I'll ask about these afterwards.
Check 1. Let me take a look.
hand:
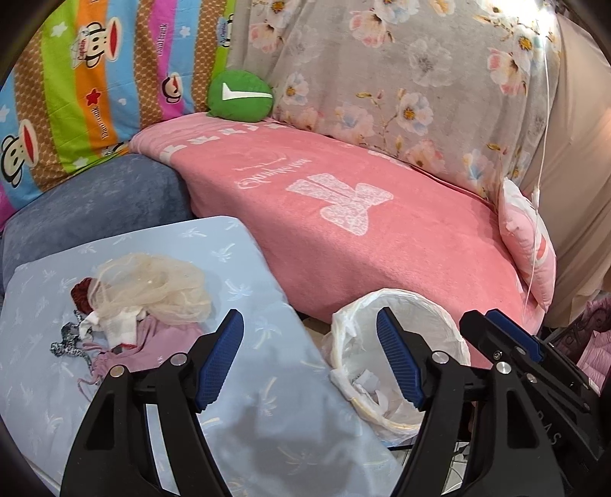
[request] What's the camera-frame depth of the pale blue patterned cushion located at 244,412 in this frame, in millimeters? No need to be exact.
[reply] That's 219 mm.
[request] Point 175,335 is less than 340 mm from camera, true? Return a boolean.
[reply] True
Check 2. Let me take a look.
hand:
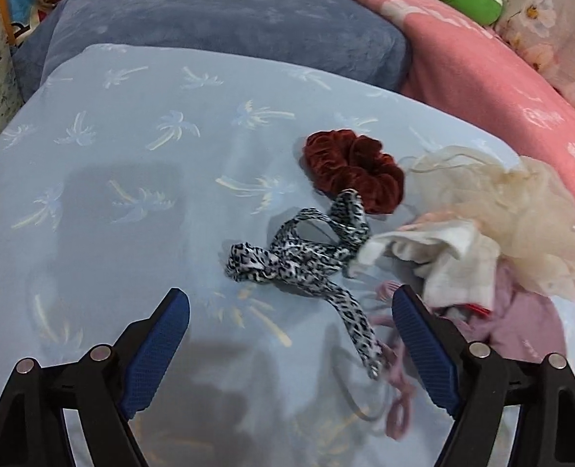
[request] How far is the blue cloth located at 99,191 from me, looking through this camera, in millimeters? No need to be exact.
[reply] Roughly 185 mm.
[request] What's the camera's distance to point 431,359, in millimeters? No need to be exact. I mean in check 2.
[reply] Estimated at 79 mm.
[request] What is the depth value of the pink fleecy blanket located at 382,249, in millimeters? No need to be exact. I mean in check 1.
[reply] Roughly 443 mm.
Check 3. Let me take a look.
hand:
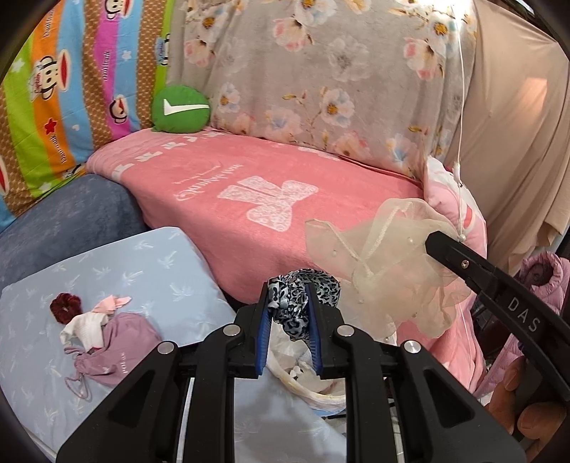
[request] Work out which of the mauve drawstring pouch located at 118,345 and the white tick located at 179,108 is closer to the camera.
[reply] The nearer one is the mauve drawstring pouch.
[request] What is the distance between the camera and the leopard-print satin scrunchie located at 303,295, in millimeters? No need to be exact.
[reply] It's 112 mm away.
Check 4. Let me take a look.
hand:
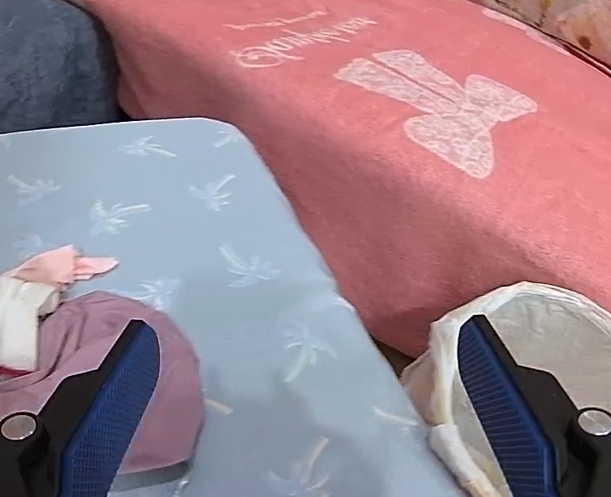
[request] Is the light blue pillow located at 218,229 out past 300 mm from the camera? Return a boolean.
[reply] True
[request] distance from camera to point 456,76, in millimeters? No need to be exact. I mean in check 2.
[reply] It's roughly 456 mm from the lens.
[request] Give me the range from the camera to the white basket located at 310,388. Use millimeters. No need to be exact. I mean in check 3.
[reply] About 259 mm from the camera.
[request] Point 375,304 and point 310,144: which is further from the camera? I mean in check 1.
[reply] Point 310,144, I'd say.
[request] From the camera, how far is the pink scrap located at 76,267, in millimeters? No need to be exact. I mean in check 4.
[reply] Depth: 348 mm.
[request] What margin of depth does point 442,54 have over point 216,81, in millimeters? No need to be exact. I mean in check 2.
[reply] Approximately 194 mm.
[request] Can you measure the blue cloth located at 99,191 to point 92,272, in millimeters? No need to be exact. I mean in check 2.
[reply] It comes to 63 mm.
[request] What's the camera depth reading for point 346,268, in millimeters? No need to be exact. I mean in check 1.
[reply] Depth: 452 mm.
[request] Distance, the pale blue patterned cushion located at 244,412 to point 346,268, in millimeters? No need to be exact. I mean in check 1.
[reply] approx 316 mm
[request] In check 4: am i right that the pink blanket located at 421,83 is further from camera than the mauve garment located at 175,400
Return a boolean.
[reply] True
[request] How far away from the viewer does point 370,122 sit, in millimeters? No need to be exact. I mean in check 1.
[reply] Its depth is about 887 mm.
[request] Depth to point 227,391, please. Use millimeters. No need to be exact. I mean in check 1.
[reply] That's 234 mm.
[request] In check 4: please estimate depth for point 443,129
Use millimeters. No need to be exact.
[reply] Point 443,129 sits about 526 mm away.
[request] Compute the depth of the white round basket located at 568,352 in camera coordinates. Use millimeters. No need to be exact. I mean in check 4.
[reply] Looks like 452 mm.
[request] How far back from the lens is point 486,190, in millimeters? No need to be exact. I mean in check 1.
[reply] Approximately 764 mm.
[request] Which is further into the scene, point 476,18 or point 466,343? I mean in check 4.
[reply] Point 476,18 is farther.
